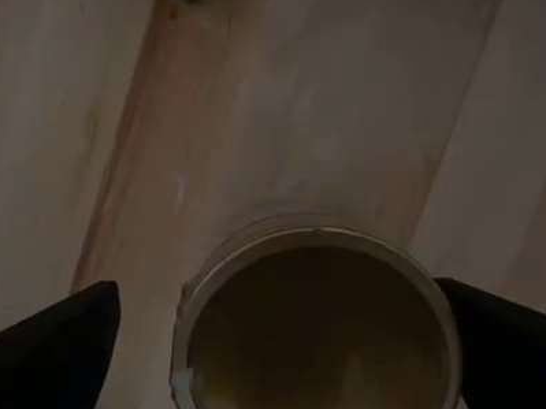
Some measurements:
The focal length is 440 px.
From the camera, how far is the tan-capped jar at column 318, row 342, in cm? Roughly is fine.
9 cm from the camera.

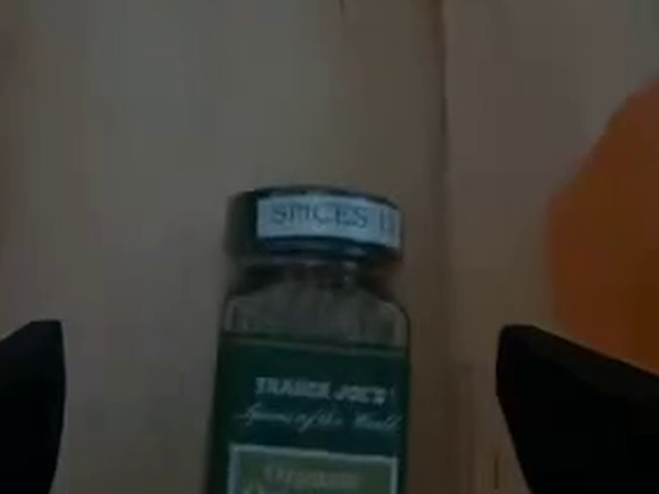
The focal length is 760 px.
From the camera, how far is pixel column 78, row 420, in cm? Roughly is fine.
19 cm from the camera.

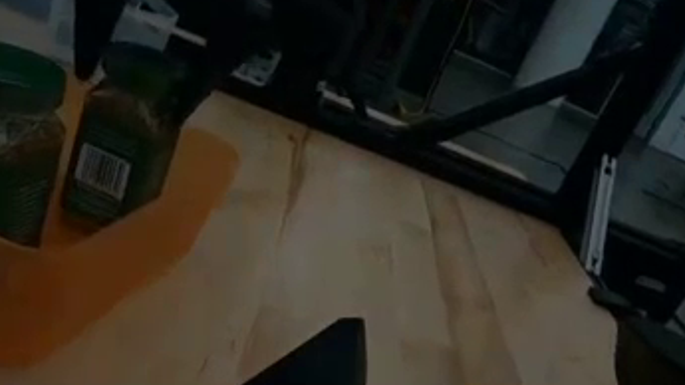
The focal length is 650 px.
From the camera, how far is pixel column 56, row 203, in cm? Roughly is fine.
41 cm from the camera.

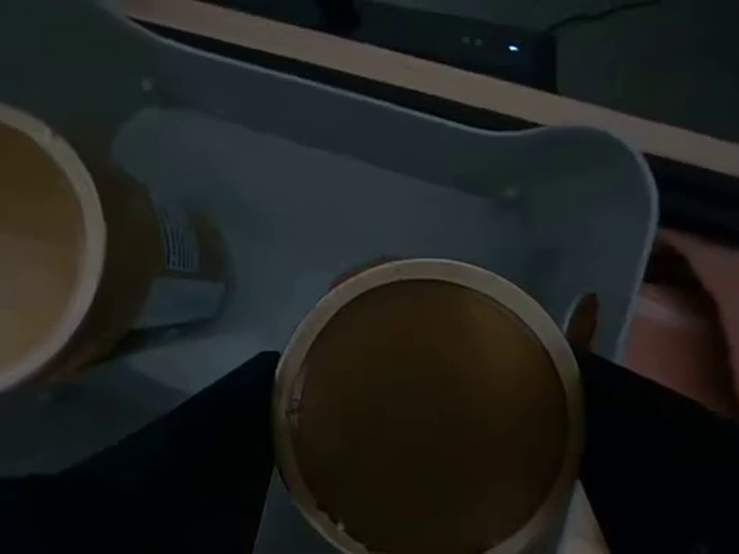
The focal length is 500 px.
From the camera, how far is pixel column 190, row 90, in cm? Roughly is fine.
19 cm from the camera.

